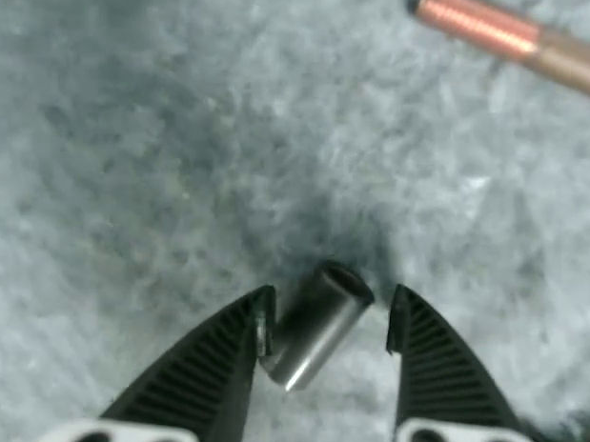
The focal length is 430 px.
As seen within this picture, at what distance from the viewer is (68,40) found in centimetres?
11.3

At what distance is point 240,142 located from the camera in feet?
0.374

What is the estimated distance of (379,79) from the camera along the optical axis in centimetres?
10.6

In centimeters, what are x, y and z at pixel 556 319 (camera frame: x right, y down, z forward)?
(7.1, 2.7, 11.6)

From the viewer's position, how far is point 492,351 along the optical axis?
0.121 m

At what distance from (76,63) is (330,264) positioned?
85 millimetres

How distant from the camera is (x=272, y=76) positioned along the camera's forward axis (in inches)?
4.28

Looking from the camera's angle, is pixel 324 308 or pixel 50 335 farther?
pixel 50 335

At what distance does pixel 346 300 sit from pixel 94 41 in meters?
0.093

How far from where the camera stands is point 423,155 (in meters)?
0.109

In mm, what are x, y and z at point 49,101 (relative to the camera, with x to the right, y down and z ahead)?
(-66, -32, 118)

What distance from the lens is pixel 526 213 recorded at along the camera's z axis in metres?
0.110

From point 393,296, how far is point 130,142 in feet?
0.274

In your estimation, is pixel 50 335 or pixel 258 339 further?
pixel 50 335

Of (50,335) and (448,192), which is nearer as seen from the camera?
(448,192)

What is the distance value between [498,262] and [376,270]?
3.2 cm

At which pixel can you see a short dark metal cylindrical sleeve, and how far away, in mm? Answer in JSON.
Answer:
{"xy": [316, 331], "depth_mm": 116}

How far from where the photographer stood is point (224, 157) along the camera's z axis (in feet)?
0.379
